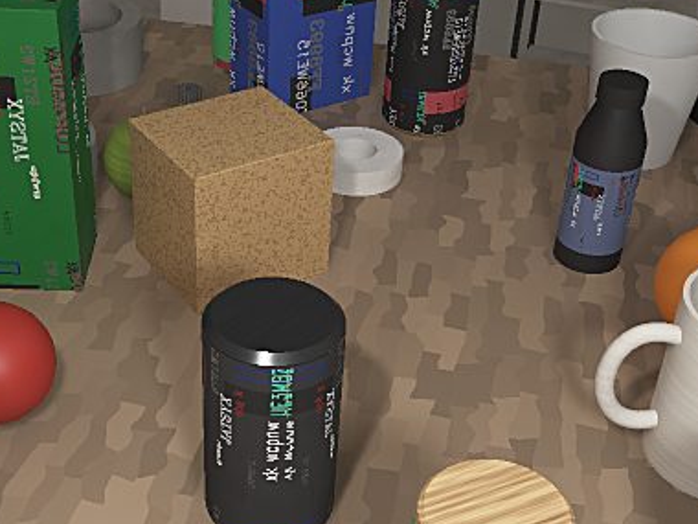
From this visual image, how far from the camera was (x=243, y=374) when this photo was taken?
1.682 feet

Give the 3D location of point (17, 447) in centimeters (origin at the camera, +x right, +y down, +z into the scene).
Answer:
(-17.9, 10.0, 62.3)

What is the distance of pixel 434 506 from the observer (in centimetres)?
42.8

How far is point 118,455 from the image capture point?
0.623 m

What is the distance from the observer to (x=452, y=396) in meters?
0.681

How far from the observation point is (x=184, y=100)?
96.4 cm

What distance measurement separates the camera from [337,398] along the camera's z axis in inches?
21.44

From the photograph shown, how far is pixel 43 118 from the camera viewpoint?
26.58 inches

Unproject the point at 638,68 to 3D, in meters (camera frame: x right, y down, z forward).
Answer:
(0.205, -0.136, 0.860)

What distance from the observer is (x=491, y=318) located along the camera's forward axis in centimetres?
74.5

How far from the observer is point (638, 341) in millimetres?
601
